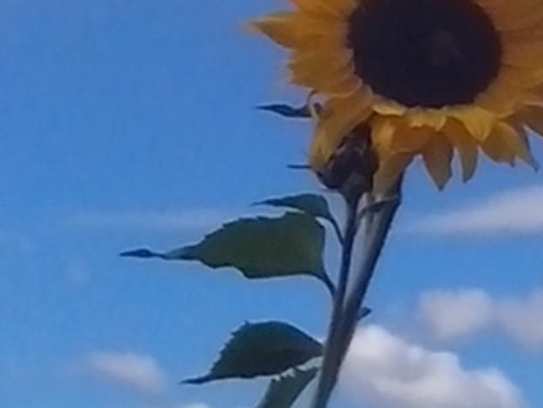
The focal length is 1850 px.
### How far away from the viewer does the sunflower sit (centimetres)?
about 98.1 cm

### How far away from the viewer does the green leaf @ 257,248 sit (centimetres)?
about 96.5 cm

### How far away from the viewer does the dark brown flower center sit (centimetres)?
about 94.9 cm

